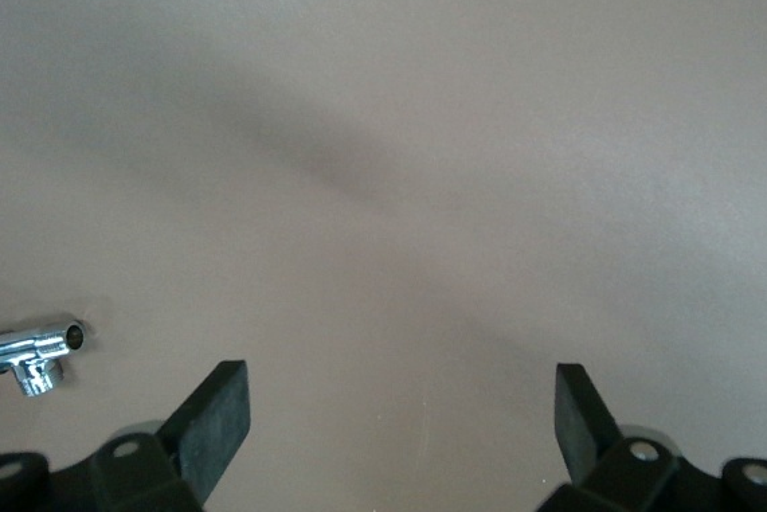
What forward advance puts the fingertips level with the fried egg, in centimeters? fried egg not found
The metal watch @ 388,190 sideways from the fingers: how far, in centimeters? metal watch not found
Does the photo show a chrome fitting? yes
